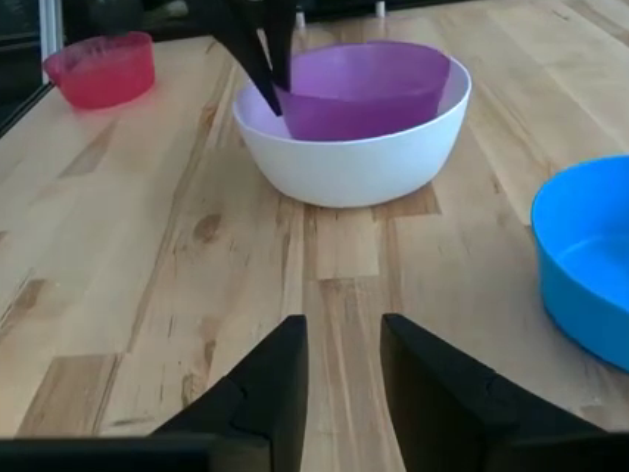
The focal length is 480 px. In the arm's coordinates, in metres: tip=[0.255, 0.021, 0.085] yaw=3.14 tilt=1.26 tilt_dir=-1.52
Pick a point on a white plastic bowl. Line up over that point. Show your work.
White plastic bowl: at (357, 152)
Where the gripper would land: below the picture
Offset right in the picture: about 0.016 m
Offset up in the picture: about 0.184 m
Picture right, in the arm's axes = (cos(yaw), sin(yaw)) = (cos(3.14), sin(3.14)) = (-1.000, 0.002)
Picture up, in the arm's axes = (-sin(yaw), cos(yaw)) = (-0.002, -1.000)
Move = offset right * picture right + offset up * picture up = 0.016 * (-1.000, 0.002) + 0.184 * (-0.002, -1.000) = (-0.016, -0.184) m
Goal = tip + move = (0.255, 0.021) + (-0.016, -0.184) = (0.239, -0.163) m
Distance to move = sqrt((-0.016)^2 + (-0.184)^2) = 0.185 m
Lined up before moving (within 0.02 m)? 0.185 >= 0.02, so no
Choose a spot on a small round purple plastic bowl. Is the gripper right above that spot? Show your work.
Small round purple plastic bowl: at (363, 86)
Where the gripper would land: below the picture
Offset right in the picture: about 0.032 m
Offset up in the picture: about 0.315 m
Picture right, in the arm's axes = (cos(yaw), sin(yaw)) = (cos(3.14), sin(3.14)) = (-1.000, 0.002)
Picture up, in the arm's axes = (-sin(yaw), cos(yaw)) = (-0.002, -1.000)
Move = offset right * picture right + offset up * picture up = 0.032 * (-1.000, 0.002) + 0.315 * (-0.002, -1.000) = (-0.033, -0.315) m
Goal = tip + move = (0.255, 0.021) + (-0.033, -0.315) = (0.222, -0.294) m
Distance to move = sqrt((-0.033)^2 + (-0.315)^2) = 0.317 m
Lined up (within 0.02 m)? 0.317 >= 0.02, so no
